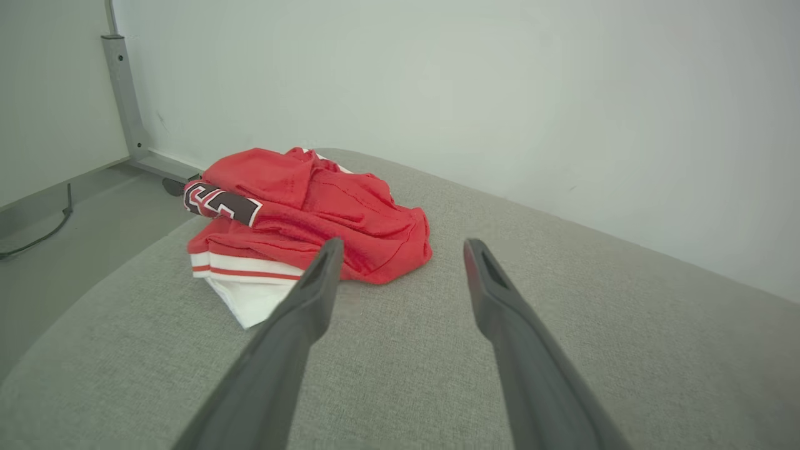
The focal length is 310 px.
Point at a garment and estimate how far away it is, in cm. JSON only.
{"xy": [284, 202], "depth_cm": 25.7}
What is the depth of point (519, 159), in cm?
63.0
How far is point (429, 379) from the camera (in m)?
0.221
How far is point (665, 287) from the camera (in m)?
0.370
